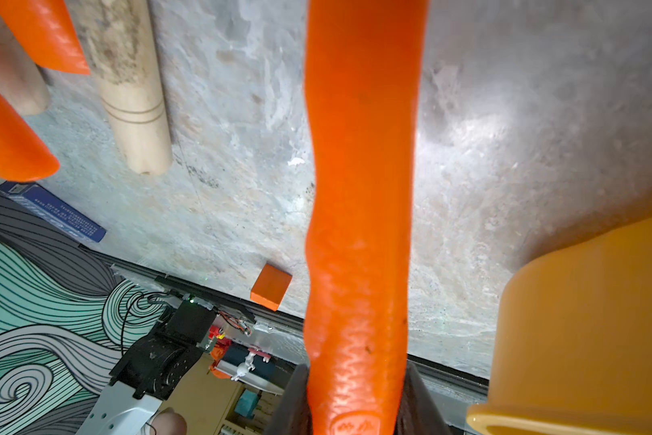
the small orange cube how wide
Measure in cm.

2.9

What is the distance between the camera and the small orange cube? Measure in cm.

25.9

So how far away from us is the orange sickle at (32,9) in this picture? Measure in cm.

9.8

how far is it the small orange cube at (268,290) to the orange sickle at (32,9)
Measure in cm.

21.1

